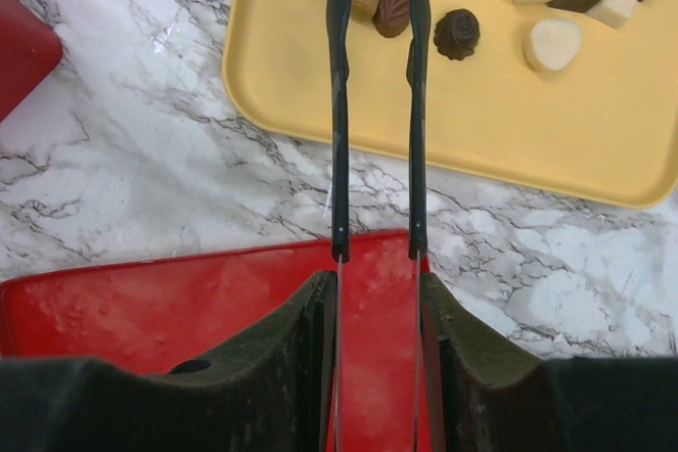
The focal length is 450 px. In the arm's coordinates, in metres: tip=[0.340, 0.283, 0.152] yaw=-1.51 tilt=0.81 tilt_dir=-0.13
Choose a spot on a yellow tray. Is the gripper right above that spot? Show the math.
Yellow tray: pixel (580, 132)
Spot straight below the gripper: (345, 238)
Error right in the image ≈ 0.159 m
Error up in the image ≈ 0.066 m
Image right, in the arm's axes = (cos(yaw), sin(yaw)) = (cos(-1.51), sin(-1.51)) = (0.061, -0.998)
Image up, in the arm's axes = (-sin(yaw), cos(yaw)) = (0.998, 0.061)
Move = error right * image right + error up * image up = 0.159 * (0.061, -0.998) + 0.066 * (0.998, 0.061) = (0.076, -0.155) m
Target = tip + move = (0.340, 0.283) + (0.076, -0.155) = (0.416, 0.128) m
Length of the move = sqrt(0.076^2 + (-0.155)^2) = 0.173 m
Lined up (within 0.02 m)? 0.173 >= 0.02, so no
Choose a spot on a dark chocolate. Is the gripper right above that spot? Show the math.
Dark chocolate: pixel (456, 32)
Spot straight below the gripper: (345, 238)
Error right in the image ≈ 0.067 m
Error up in the image ≈ 0.122 m
Image right, in the arm's axes = (cos(yaw), sin(yaw)) = (cos(-1.51), sin(-1.51)) = (0.061, -0.998)
Image up, in the arm's axes = (-sin(yaw), cos(yaw)) = (0.998, 0.061)
Move = error right * image right + error up * image up = 0.067 * (0.061, -0.998) + 0.122 * (0.998, 0.061) = (0.126, -0.059) m
Target = tip + move = (0.340, 0.283) + (0.126, -0.059) = (0.466, 0.224) m
Length of the move = sqrt(0.126^2 + (-0.059)^2) = 0.139 m
Lined up (within 0.02 m)? 0.139 >= 0.02, so no
